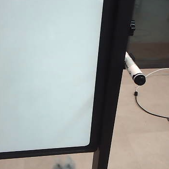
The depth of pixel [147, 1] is 76.7 inches.
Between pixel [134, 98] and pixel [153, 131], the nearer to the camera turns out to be pixel [153, 131].
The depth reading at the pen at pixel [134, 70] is 11.7 inches.
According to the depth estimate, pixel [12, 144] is 15.3 inches from the camera.
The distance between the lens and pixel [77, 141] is 16.0 inches.
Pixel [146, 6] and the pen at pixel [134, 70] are 73.5 inches apart.
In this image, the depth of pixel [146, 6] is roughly 77.5 inches.
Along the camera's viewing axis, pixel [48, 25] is 11.4 inches out.
